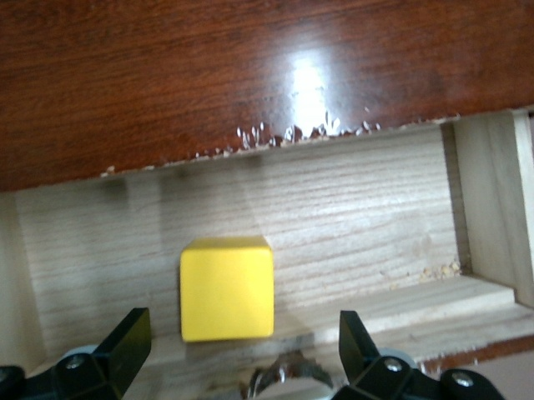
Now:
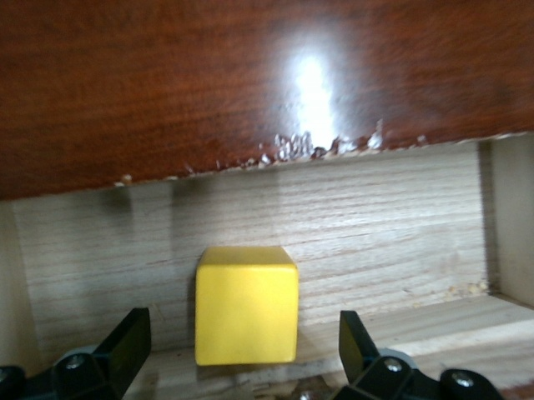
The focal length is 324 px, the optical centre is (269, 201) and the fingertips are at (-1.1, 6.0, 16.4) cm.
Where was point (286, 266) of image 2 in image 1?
[261, 248]
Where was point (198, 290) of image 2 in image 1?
[182, 272]
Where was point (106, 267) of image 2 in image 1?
[102, 260]
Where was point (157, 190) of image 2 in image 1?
[147, 188]
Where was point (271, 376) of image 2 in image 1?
[253, 351]
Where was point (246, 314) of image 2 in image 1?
[226, 293]
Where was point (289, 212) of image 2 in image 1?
[269, 204]
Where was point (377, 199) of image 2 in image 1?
[350, 189]
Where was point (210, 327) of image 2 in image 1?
[194, 306]
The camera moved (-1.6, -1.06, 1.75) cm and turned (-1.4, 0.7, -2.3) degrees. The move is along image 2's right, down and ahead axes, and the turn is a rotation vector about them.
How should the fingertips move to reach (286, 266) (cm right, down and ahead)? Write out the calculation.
In image 1: (261, 248)
Lens distortion: small
With the camera's turn undone = (261, 248) rotated by (1.4, -0.7, 2.3) degrees = (255, 240)
Disparity in x = 255 - 286 = -31 px
Pixels from centre = 255 - 269 = -14 px
Depth = (focal length · move right - pixels from centre · move ahead) / disparity = (324 · (-1.6) - (-14) · 1.75) / (-31) = (-518.4 - (-24.5)) / (-31) = -493.9 / (-31) = 15.9 cm
Right of the camera = (x - centre x) · depth / focal length = (286 - 269) · 15.9 / 324 = 0.8 cm
Down from the camera = (y - centre y) · depth / focal length = (266 - 201) · 15.9 / 324 = 3.2 cm
Offset = (right, down, depth) - fingertips = (0.8, 3.2, 15.9) - (-1.1, 6.0, 16.4) = (1.9, -2.8, -0.5) cm
Between the fingers? no
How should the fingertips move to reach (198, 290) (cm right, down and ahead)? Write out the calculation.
In image 1: (182, 272)
Lens distortion: small
With the camera's turn undone = (182, 272) rotated by (1.4, -0.7, 2.3) degrees = (176, 260)
Disparity in y = 260 - 290 = -30 px
Pixels from centre = 260 - 201 = 59 px
Depth = (focal length · move down - pixels from centre · move ahead) / disparity = (324 · (-1.06) - 59 · 1.75) / (-30) = (-343.44 - 103.25) / (-30) = -446.69 / (-30) = 14.9 cm
Right of the camera = (x - centre x) · depth / focal length = (198 - 269) · 14.9 / 324 = -3.3 cm
Down from the camera = (y - centre y) · depth / focal length = (290 - 201) · 14.9 / 324 = 4.1 cm
Offset = (right, down, depth) - fingertips = (-3.3, 4.1, 14.9) - (-1.1, 6.0, 16.4) = (-2.2, -1.9, -1.5) cm
Between the fingers? no
